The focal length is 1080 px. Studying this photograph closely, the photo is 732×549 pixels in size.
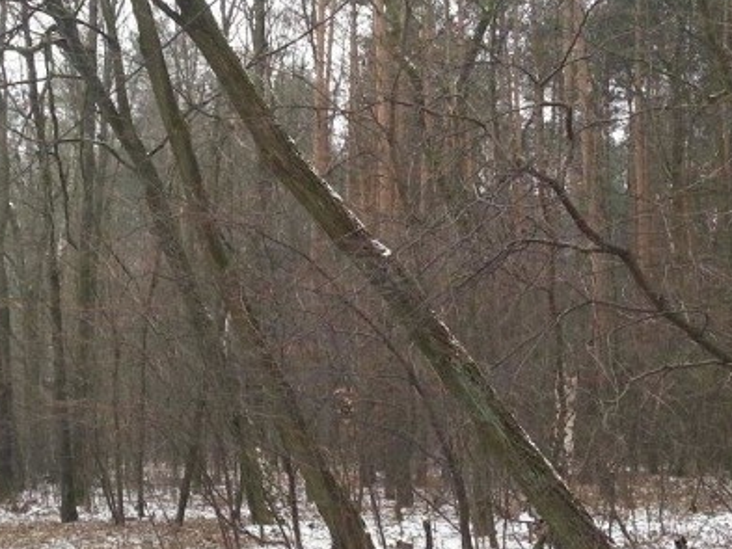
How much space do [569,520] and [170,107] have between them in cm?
761

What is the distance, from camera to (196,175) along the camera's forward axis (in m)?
13.3

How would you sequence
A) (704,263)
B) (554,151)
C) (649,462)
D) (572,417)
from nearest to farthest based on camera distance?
1. (704,263)
2. (554,151)
3. (572,417)
4. (649,462)

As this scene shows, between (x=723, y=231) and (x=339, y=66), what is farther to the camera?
(x=339, y=66)

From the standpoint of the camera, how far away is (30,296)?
21.6m

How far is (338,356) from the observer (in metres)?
11.6

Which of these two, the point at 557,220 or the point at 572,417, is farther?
the point at 572,417

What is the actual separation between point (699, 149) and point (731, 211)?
9.87 meters

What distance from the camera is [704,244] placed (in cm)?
925

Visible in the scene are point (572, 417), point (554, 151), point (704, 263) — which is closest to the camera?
point (704, 263)

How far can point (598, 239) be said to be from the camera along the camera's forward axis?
673cm

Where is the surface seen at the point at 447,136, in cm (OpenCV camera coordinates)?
(72, -121, 957)

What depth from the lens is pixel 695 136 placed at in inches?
522

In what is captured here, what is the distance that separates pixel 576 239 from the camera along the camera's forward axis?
1025cm

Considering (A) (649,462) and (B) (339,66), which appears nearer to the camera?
(A) (649,462)

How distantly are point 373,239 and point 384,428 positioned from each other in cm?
258

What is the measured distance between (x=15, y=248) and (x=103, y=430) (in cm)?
645

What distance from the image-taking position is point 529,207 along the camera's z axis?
7412 mm

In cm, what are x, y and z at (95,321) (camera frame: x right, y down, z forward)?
(-429, 74, 1712)

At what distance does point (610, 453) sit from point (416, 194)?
4786mm

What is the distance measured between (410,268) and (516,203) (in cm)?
223

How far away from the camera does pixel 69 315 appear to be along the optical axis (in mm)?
19676

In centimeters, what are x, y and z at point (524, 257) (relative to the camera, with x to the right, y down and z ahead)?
(144, -15, 987)
